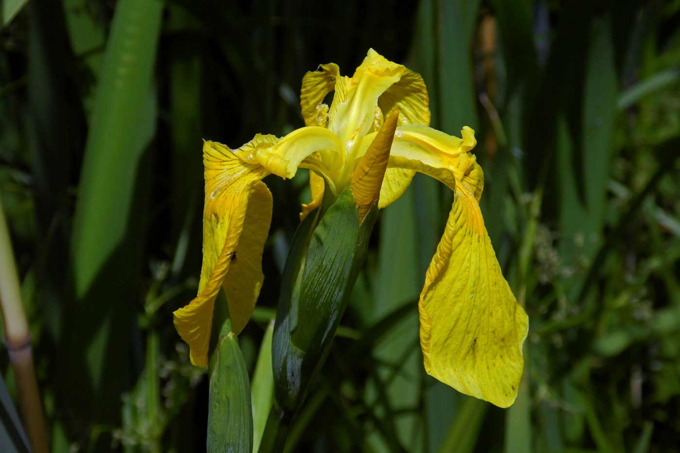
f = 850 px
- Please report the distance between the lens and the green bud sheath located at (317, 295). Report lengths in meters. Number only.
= 0.203
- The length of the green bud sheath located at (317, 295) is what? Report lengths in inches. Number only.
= 2.2
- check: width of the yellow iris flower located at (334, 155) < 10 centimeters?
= yes
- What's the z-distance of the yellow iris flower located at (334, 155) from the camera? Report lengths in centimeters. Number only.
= 22.0
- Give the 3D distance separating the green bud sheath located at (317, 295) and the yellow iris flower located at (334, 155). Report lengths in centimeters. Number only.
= 3.9
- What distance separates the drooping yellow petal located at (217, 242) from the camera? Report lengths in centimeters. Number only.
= 20.1
